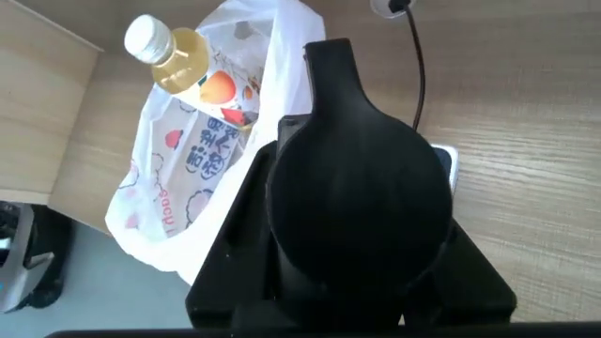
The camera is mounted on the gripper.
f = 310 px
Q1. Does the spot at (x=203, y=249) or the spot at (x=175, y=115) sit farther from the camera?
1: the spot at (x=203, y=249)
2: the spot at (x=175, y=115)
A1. 2

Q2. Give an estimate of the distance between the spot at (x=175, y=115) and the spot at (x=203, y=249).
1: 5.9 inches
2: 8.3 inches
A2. 2

